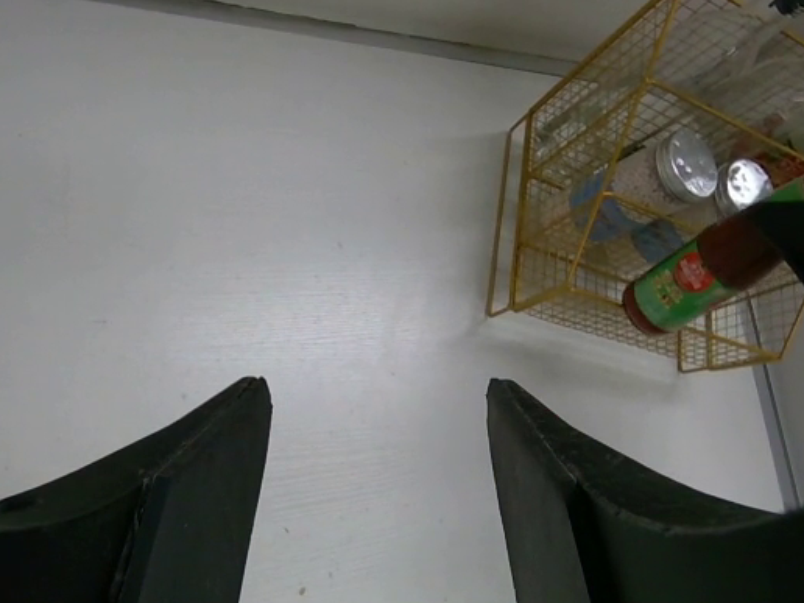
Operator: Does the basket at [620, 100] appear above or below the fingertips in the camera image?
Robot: Above.
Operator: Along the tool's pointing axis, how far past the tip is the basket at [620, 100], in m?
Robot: ~0.353 metres.
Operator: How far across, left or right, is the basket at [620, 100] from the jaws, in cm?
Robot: Right 17.9 centimetres.
